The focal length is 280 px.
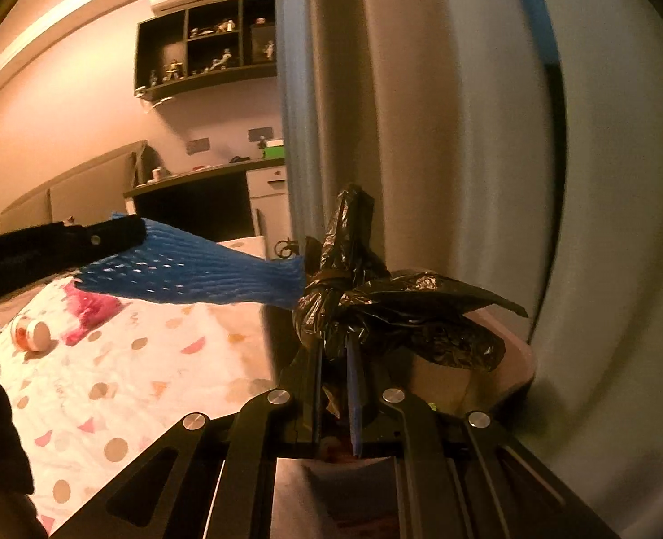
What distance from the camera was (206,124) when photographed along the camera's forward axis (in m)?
1.64

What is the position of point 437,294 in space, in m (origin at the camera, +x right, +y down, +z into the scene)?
(0.049, 0.012, 0.123)

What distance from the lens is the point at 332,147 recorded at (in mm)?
427

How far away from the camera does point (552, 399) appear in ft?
0.52

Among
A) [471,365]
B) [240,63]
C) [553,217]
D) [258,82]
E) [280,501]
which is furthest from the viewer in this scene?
[258,82]

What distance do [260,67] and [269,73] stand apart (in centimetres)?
17.9

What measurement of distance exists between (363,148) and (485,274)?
0.917 ft

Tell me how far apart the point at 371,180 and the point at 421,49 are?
9.17 inches

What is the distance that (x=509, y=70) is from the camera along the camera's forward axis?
0.531 ft

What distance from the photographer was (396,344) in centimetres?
12.9

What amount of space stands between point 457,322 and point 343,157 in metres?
0.38

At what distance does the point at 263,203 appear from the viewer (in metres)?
1.42

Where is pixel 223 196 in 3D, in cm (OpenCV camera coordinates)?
(-61.1, -41.7, 145.7)

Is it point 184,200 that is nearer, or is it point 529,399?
point 529,399

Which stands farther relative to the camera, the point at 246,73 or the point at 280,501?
the point at 246,73

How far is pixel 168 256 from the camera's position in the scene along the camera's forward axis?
0.468 ft

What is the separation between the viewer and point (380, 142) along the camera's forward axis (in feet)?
1.19

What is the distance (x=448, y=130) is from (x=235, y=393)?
37.9 cm

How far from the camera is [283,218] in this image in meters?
1.48

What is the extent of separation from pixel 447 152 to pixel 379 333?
277 millimetres

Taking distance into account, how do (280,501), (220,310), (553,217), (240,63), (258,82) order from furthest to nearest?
(258,82) → (240,63) → (220,310) → (553,217) → (280,501)

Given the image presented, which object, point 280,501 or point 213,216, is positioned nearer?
point 280,501

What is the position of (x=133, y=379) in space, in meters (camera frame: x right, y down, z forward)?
(-0.236, 0.129, 0.249)
